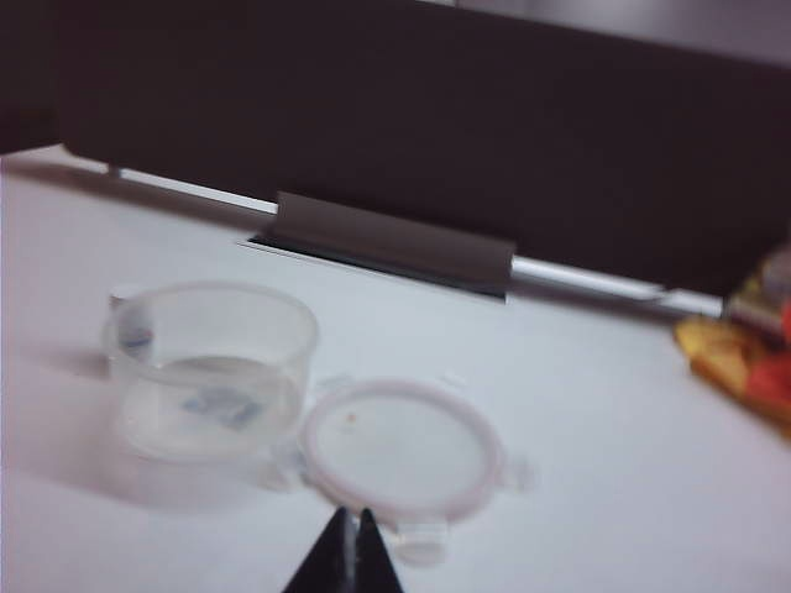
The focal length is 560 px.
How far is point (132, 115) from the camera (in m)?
0.875
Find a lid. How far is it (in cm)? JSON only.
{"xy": [402, 450], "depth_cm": 43.6}
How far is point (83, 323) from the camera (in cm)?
54.1
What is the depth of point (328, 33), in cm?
75.1
